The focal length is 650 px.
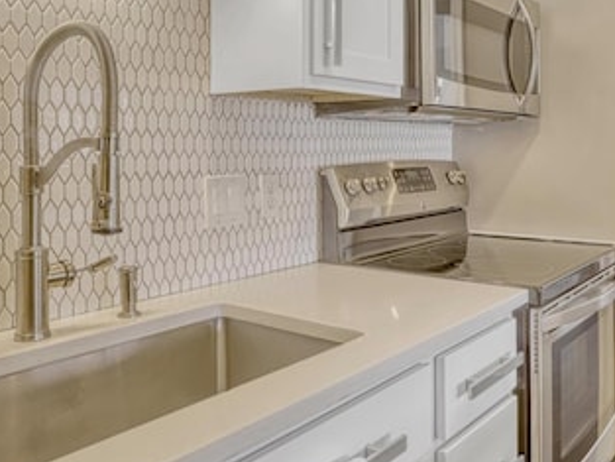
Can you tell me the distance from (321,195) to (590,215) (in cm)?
97

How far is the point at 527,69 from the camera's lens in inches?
83.7

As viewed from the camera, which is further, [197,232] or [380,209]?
[380,209]

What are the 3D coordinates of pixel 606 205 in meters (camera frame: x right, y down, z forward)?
(1.02, -0.09, 2.13)

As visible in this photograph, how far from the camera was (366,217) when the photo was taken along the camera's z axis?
79.0 inches

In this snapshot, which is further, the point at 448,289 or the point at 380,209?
the point at 380,209

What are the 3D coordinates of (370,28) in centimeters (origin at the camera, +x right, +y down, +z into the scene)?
(16, -50, 157)

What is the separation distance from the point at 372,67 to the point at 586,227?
3.58 ft

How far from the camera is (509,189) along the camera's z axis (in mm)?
2376

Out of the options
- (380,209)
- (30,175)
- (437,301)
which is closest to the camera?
(30,175)

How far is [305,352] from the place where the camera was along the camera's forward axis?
130cm

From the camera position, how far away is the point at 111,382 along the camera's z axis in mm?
1279

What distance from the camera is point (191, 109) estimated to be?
156cm

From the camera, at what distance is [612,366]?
2006 millimetres

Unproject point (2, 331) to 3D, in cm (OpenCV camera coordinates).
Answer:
(-56, 18, 128)

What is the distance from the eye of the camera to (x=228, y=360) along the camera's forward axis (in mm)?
1458

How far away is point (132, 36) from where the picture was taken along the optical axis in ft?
4.69

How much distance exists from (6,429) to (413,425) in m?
0.67

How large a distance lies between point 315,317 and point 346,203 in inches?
26.7

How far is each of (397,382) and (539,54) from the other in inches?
60.3

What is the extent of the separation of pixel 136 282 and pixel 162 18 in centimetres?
59

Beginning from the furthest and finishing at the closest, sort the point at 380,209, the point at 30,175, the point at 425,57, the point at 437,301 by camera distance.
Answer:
1. the point at 380,209
2. the point at 425,57
3. the point at 437,301
4. the point at 30,175

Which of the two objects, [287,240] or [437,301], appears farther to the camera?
[287,240]
